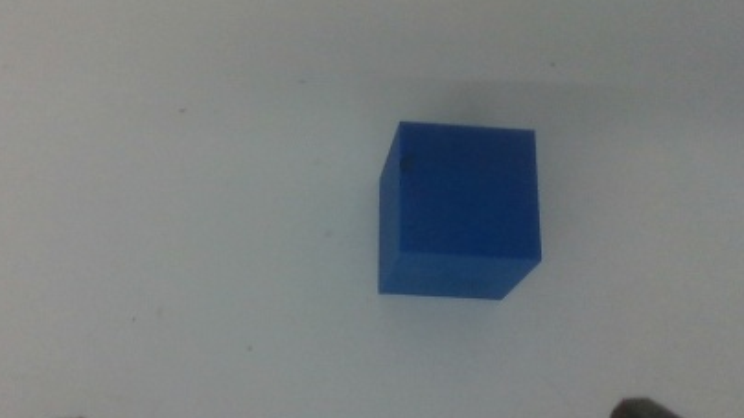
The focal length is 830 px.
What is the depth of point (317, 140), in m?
0.355
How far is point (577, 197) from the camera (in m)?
0.357
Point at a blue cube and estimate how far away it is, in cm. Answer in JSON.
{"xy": [461, 203], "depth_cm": 29.5}
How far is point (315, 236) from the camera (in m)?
0.340
